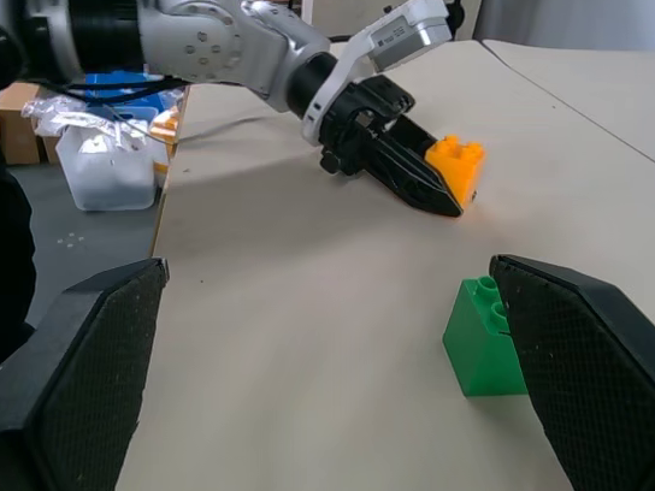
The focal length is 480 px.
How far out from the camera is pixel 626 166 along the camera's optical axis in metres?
0.396

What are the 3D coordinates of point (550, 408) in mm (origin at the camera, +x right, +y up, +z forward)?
(38, -28, 83)

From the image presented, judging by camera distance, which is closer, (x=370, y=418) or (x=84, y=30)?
(x=370, y=418)

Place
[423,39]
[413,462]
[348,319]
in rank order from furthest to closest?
[423,39]
[348,319]
[413,462]

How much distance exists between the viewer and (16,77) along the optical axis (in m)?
0.265

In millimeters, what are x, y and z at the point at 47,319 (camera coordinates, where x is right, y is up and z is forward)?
(-41, -11, 68)

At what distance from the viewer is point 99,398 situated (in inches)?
2.66

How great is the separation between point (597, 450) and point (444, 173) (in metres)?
0.250

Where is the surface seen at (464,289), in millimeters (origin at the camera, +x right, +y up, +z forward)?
(57, -18, 204)

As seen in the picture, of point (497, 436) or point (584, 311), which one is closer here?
point (584, 311)

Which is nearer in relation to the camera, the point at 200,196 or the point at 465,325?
the point at 465,325

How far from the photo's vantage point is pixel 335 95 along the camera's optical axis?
307mm

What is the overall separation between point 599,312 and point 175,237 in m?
0.235

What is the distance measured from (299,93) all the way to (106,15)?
0.128 meters

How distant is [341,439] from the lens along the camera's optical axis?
18.2 cm

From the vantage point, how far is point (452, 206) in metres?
0.305

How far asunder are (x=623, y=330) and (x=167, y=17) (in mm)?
295

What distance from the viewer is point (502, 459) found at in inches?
7.14

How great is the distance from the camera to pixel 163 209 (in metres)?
0.289

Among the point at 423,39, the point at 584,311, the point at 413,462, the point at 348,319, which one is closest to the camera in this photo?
the point at 584,311

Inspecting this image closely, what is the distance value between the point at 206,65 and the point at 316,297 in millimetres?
172

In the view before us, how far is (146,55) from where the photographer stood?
0.291 meters

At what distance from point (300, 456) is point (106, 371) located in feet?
0.400
